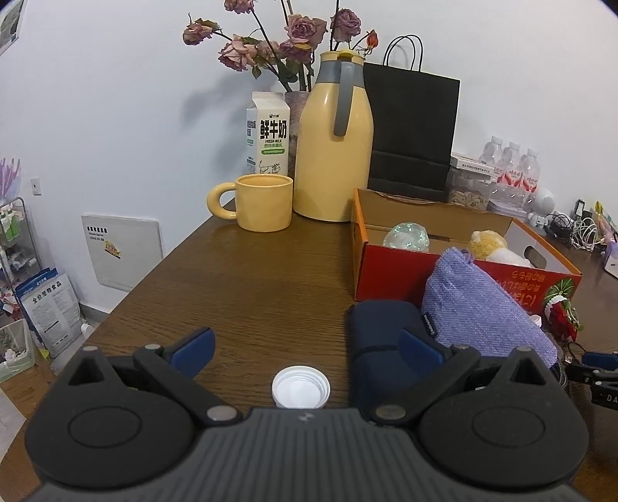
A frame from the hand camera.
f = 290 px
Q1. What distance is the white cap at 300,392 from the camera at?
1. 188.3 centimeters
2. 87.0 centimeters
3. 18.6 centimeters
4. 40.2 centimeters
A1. 3

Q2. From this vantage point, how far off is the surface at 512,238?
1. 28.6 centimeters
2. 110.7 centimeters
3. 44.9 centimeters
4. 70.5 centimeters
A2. 3

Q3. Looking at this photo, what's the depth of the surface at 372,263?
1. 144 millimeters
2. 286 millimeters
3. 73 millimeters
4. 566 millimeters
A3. 2

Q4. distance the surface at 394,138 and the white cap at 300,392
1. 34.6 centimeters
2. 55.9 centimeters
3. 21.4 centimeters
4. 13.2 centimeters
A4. 2

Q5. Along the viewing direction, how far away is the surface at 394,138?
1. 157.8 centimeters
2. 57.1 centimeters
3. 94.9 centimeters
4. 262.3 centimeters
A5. 2

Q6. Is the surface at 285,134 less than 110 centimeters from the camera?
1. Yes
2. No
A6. 1

